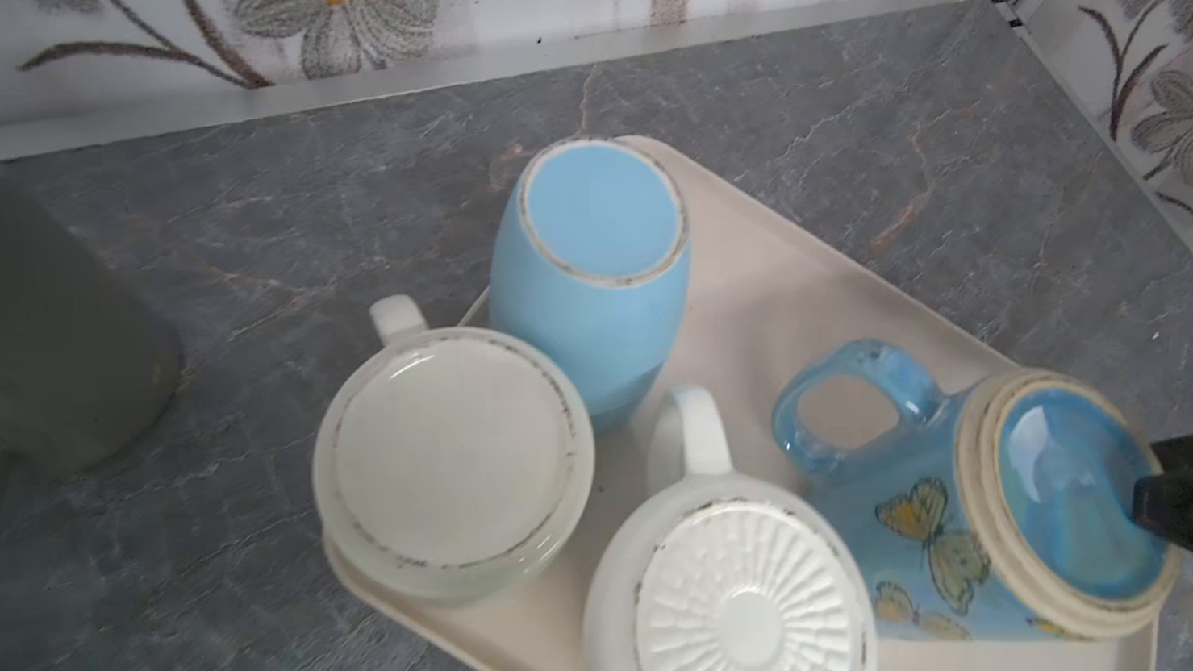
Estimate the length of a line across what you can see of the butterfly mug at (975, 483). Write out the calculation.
Real size ≈ 7.8 cm
Edges: (974, 639), (976, 384)
Apparent size = sqrt((976 - 974)^2 + (639 - 384)^2) = 255 px
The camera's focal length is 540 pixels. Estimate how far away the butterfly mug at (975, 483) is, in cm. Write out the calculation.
Depth = focal length * real size / apparent size = 540 * 7.8 / 255 = 16.5 cm
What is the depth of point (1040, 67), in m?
0.46
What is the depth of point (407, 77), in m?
0.31
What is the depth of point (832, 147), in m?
0.37
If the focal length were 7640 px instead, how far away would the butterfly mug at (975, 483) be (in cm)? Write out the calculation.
Depth = focal length * real size / apparent size = 7640 * 7.8 / 255 = 233.7 cm
